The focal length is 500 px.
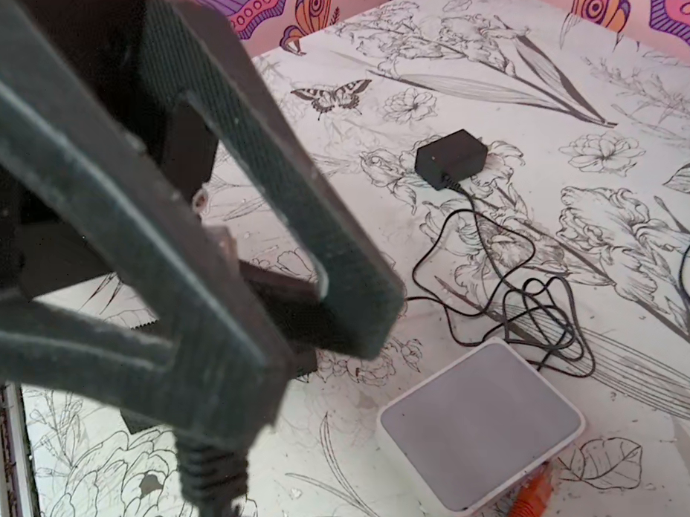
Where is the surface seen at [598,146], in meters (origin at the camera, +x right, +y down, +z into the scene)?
(0.217, -0.095, 0.533)

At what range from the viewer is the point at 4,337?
0.07m

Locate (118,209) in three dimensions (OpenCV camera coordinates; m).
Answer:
(-0.028, -0.006, 0.059)

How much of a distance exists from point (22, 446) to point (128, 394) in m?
0.34

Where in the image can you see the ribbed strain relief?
(211,463)

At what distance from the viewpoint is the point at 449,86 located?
23.65 inches

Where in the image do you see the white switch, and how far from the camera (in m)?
(482, 422), 0.331 m

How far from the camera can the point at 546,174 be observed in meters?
0.51

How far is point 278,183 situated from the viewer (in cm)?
8.9

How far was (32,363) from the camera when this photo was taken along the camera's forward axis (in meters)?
0.07

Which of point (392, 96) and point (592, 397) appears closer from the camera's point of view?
point (592, 397)

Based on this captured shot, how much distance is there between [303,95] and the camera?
0.59 meters

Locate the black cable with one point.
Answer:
[214,513]

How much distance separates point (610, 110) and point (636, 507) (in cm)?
36.5

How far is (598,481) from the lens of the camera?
1.108ft

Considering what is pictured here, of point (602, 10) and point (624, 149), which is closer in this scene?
point (624, 149)

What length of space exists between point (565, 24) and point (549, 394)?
487 mm

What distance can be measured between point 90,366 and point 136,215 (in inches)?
0.99

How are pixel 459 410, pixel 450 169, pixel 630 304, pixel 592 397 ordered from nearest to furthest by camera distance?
1. pixel 459 410
2. pixel 592 397
3. pixel 630 304
4. pixel 450 169

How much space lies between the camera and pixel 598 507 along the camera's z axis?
0.33 meters
